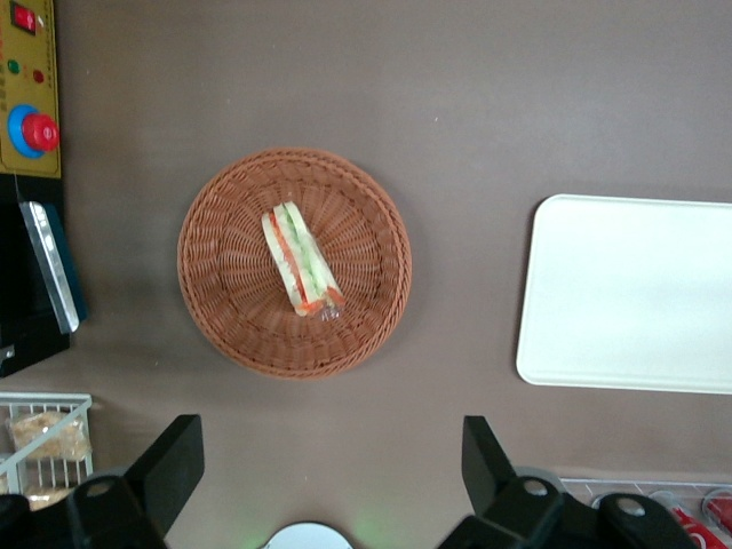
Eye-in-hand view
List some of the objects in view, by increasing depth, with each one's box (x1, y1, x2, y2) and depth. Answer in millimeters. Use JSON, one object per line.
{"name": "wrapped sandwich", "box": [262, 201, 344, 319], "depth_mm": 496}
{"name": "black toaster oven", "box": [0, 0, 86, 376], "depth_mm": 542}
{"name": "brown wicker basket", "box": [178, 149, 412, 380], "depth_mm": 601}
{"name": "white rectangular tray", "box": [517, 194, 732, 393], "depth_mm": 604}
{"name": "packaged bread", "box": [8, 411, 92, 461], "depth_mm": 621}
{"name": "white wire basket", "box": [0, 392, 93, 495], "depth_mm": 648}

